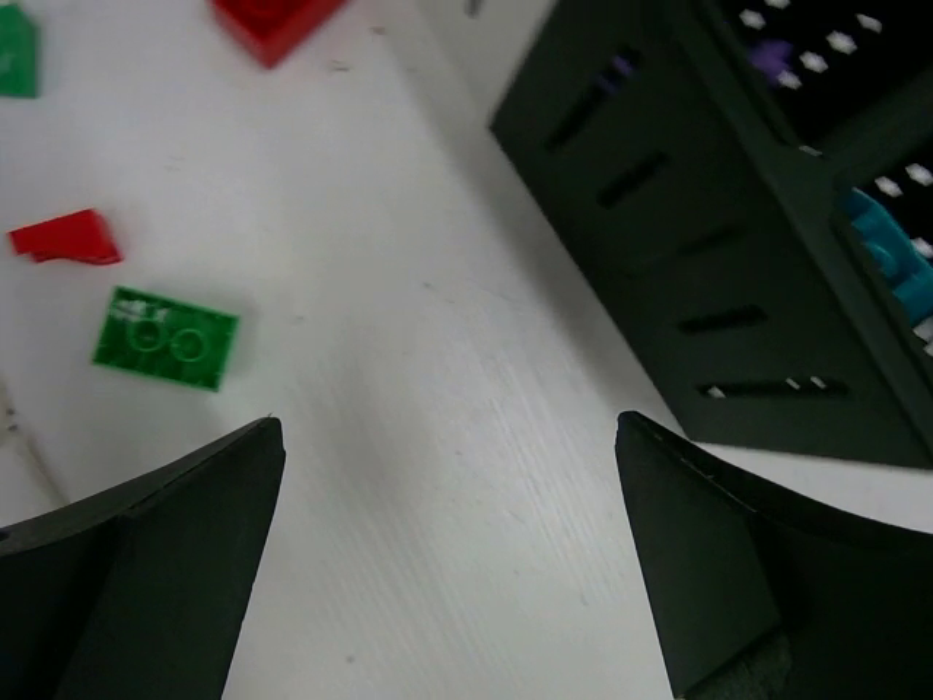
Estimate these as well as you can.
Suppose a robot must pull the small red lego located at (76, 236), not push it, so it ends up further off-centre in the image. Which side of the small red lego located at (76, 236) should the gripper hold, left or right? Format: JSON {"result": "left"}
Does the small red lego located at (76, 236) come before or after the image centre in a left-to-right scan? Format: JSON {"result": "before"}
